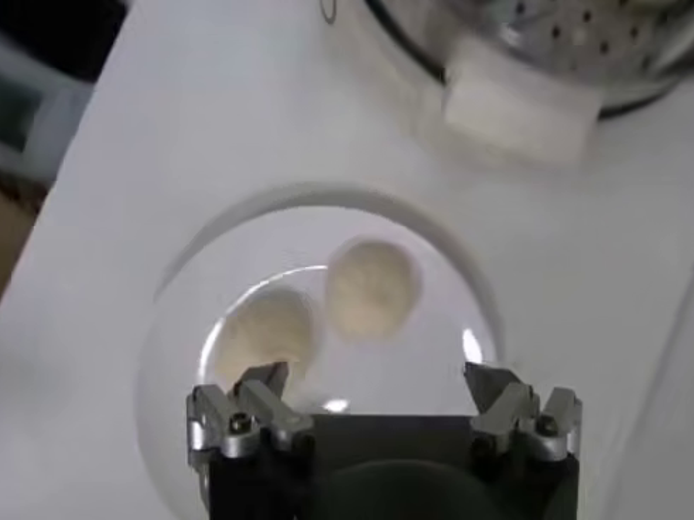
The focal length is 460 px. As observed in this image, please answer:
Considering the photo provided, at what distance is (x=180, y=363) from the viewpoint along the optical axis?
0.372 metres

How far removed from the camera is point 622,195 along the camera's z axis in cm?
42.0

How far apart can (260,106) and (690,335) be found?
44.4 centimetres

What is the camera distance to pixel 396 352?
391 millimetres

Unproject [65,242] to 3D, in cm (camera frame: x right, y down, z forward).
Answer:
(-22.3, -1.4, 36.9)

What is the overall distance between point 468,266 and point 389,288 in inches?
2.88

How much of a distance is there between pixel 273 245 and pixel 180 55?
17.5cm

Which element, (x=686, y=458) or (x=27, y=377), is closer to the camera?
(x=27, y=377)

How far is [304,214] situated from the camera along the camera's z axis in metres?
0.375

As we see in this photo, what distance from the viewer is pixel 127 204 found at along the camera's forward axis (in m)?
0.375

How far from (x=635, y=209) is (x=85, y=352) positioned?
1.614 feet

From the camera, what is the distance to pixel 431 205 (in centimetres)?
39.9

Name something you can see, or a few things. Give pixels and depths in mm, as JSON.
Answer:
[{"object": "plate", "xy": [181, 339], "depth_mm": 372}, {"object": "buns", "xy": [373, 286], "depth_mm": 387}]

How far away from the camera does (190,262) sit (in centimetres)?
37.6

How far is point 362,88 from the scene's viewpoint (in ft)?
1.298

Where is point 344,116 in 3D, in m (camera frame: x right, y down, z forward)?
(-0.002, -0.122, 0.393)

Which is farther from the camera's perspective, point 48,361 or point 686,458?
point 686,458
